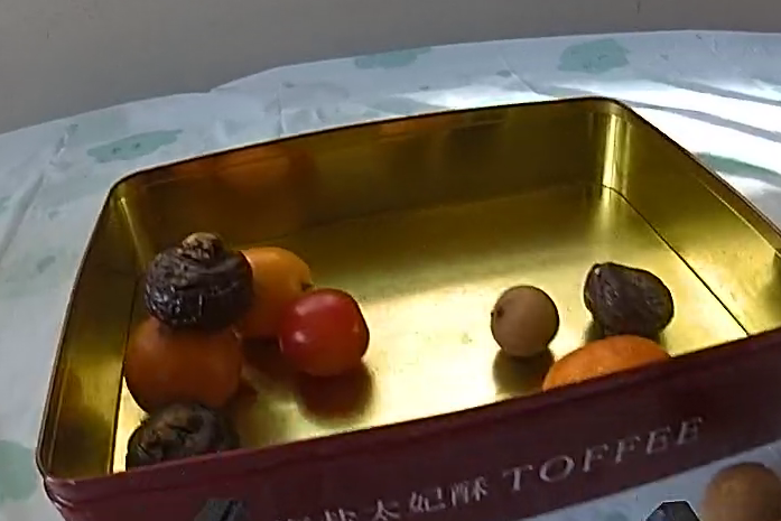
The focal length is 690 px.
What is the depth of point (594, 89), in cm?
45.0
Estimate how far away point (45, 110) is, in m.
0.58
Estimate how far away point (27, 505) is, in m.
0.20
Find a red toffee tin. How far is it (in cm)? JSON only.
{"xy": [499, 483], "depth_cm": 17.9}
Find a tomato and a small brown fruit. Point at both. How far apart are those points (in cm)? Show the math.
Tomato: at (322, 332), depth ≈ 22.9 cm
Small brown fruit: at (523, 321), depth ≈ 23.5 cm
Difference across the image ≈ 6.8 cm
Depth difference = 23.5 - 22.9 = 0.6 cm
Total distance = √(difference across the image² + depth difference²) = √(6.8² + 0.6²) = 6.8 cm
